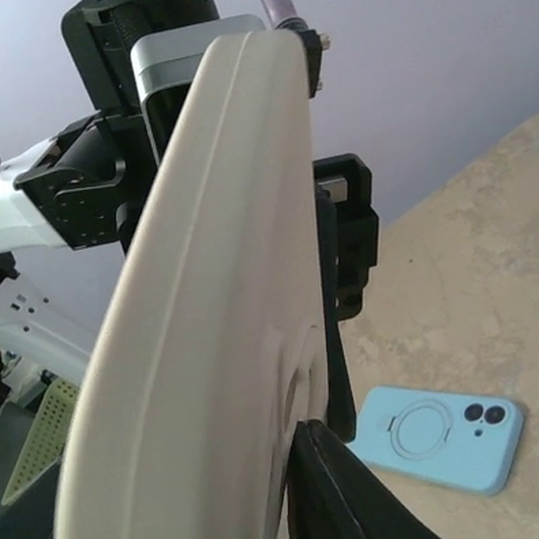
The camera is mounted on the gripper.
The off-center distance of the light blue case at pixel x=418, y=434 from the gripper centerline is 17 centimetres right.
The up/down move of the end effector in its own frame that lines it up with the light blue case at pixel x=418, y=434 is 26 centimetres down.
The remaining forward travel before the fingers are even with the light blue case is 27 centimetres.
